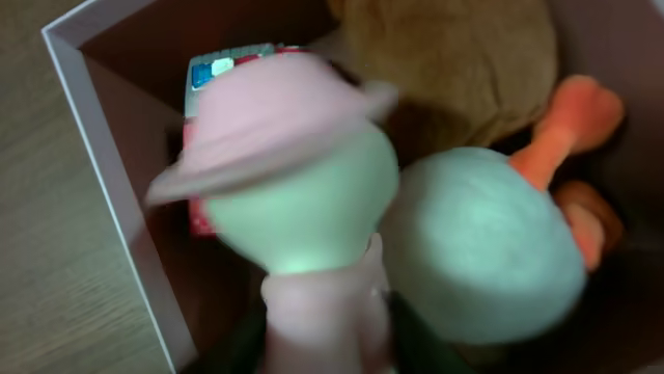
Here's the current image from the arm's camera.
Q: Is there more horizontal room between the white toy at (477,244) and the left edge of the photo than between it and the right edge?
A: yes
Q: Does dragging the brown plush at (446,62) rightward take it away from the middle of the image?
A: yes
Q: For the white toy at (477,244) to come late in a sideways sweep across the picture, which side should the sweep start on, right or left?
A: left
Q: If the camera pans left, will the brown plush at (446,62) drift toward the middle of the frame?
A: no
